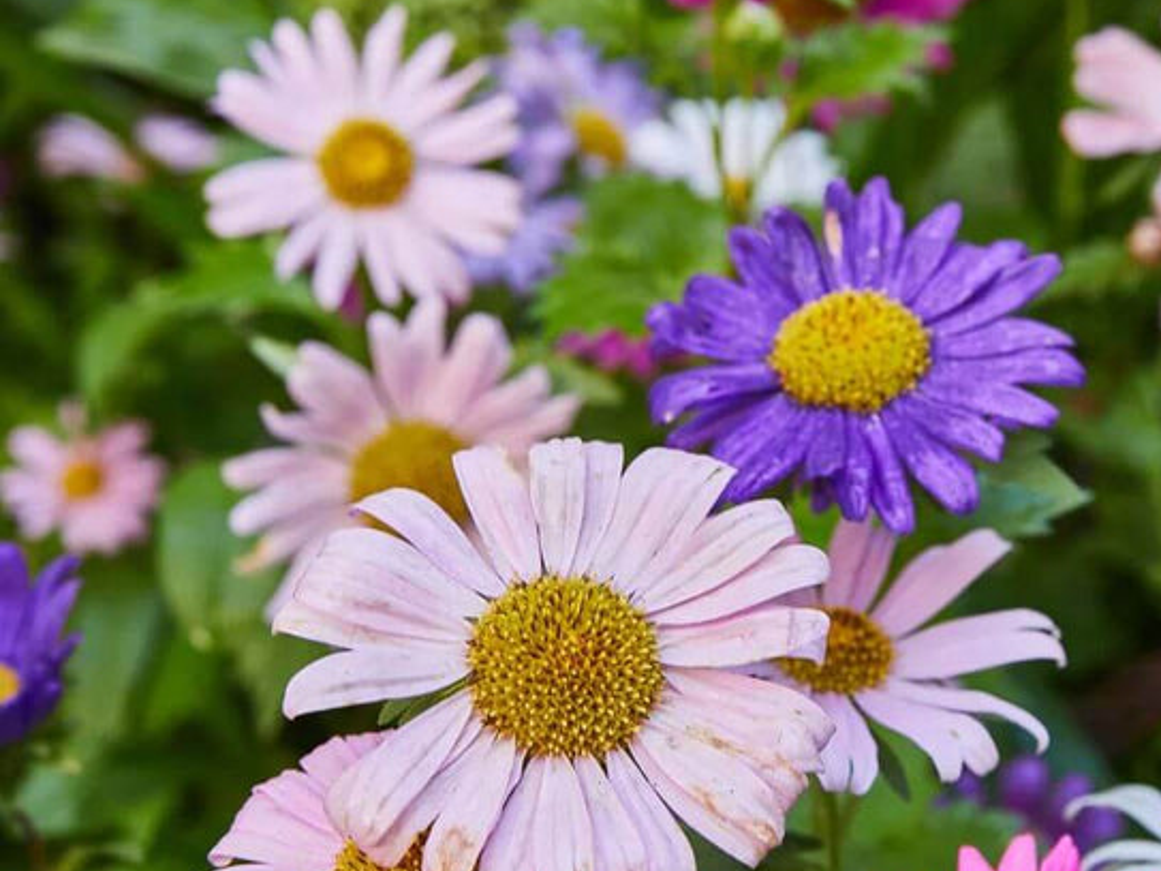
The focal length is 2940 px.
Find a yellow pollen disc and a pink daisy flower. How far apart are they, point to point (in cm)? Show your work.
Yellow pollen disc: at (565, 666), depth ~ 33.8 cm
Pink daisy flower: at (565, 679), depth ~ 33.8 cm
Difference in the image plane ~ 0.1 cm
Depth difference = 33.8 - 33.8 = 0.0 cm
Straight-line distance = sqrt(difference in the image plane**2 + depth difference**2) = sqrt(0.1**2 + 0.0**2) = 0.1 cm
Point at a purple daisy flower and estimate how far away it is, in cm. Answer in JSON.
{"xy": [862, 356], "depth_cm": 37.1}
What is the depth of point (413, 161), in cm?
48.4
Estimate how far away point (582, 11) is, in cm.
49.0
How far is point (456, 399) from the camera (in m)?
0.45
